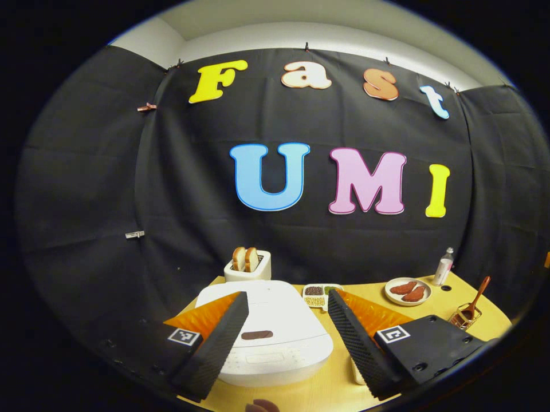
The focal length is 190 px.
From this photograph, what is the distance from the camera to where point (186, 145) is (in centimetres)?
73.1

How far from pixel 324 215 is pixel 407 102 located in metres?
0.769

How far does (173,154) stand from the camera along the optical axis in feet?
2.390

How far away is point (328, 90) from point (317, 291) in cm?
96.4

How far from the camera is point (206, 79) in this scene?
0.689m

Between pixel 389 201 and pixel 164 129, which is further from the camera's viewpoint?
pixel 164 129

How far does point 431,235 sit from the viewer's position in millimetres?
606

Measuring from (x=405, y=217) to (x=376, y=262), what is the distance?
0.255 metres

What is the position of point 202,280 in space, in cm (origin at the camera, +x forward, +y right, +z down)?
(78.8, -36.3, 41.6)

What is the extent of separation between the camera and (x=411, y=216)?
24.40 inches

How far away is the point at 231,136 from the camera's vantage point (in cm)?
71.1

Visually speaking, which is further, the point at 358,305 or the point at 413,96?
the point at 413,96

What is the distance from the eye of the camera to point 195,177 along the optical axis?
73.7 centimetres

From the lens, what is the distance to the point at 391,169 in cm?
63.1

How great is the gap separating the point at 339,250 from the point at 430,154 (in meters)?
0.666

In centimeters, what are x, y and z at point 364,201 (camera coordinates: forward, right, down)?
(66.9, 35.4, -2.1)

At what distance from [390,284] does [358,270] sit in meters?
0.164

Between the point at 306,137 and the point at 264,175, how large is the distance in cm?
24.9

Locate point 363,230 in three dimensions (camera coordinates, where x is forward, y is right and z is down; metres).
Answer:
(0.673, 0.357, 0.114)

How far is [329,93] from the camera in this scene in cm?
64.4
